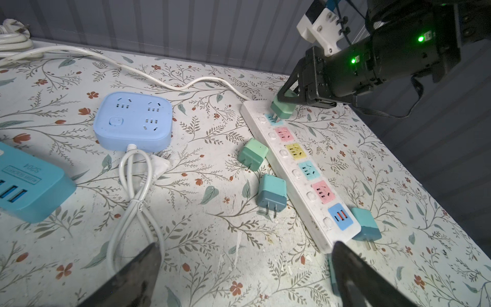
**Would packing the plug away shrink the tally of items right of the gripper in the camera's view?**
Yes.

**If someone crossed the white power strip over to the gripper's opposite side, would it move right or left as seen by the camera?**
Left.

